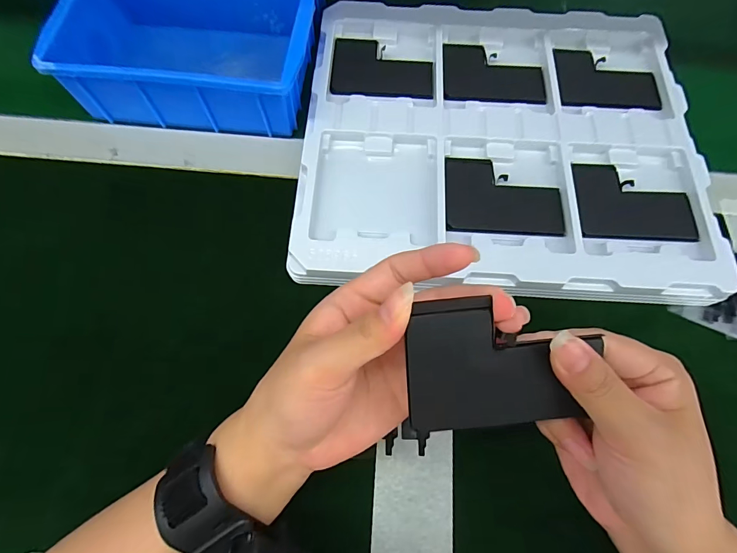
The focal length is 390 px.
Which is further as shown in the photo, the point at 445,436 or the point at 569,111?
the point at 569,111

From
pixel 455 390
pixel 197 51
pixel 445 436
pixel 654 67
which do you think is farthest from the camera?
pixel 197 51

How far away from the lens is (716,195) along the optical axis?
13.30 inches

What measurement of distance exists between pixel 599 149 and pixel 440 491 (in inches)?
11.52

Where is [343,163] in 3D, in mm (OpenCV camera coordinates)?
(-21, -94, 328)

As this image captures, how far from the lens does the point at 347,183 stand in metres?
0.322

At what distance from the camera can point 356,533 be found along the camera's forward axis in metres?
0.247

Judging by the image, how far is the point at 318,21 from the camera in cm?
38.2

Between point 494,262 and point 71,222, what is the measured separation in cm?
33.2

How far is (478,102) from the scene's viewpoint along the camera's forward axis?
1.130 ft

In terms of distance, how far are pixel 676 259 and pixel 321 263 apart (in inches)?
10.19

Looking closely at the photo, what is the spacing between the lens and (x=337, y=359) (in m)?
0.173

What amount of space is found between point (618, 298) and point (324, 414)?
229 millimetres

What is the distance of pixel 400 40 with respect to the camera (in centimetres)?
37.8

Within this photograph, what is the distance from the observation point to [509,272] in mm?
280

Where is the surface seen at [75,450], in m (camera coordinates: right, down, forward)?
(-0.198, 0.118, 0.264)

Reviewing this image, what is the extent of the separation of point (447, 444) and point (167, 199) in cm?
30.2

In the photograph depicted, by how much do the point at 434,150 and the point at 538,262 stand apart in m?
0.121

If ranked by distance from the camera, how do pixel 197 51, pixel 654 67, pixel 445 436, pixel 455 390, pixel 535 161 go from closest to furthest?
pixel 455 390 < pixel 445 436 < pixel 535 161 < pixel 654 67 < pixel 197 51

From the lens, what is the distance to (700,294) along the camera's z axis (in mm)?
279

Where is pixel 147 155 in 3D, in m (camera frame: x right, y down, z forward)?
(-0.202, -0.110, 0.357)

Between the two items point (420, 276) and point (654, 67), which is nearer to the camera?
point (420, 276)

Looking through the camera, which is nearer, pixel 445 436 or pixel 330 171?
pixel 445 436
